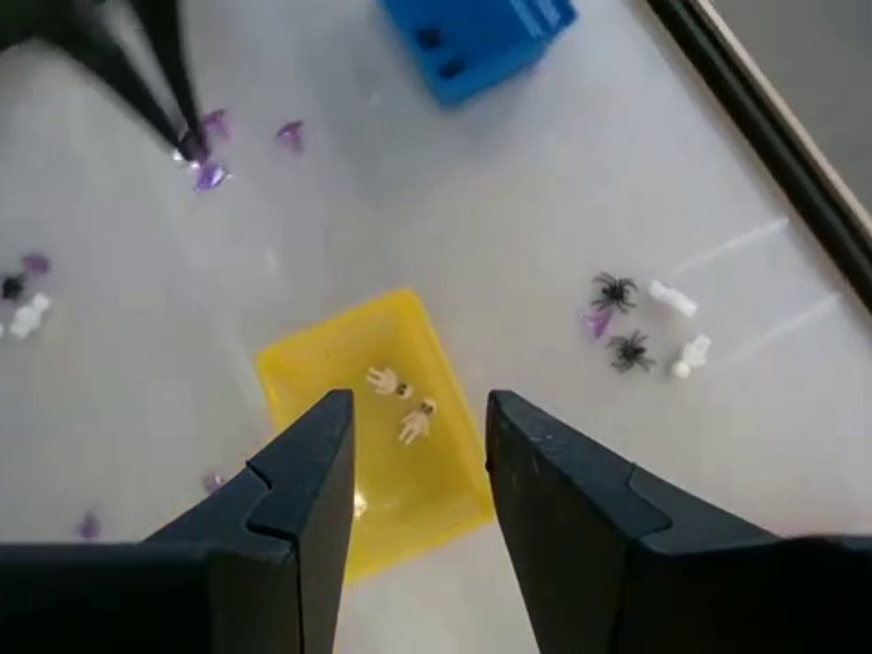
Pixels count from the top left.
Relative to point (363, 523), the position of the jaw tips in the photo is higher.
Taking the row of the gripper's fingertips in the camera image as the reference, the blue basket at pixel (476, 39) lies above it.
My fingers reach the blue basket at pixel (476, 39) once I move 68 mm to the right, 104 mm up and 428 mm forward.
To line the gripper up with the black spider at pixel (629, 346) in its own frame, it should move 167 mm to the right and 106 mm down.
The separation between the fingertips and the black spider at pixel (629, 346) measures 352 mm.
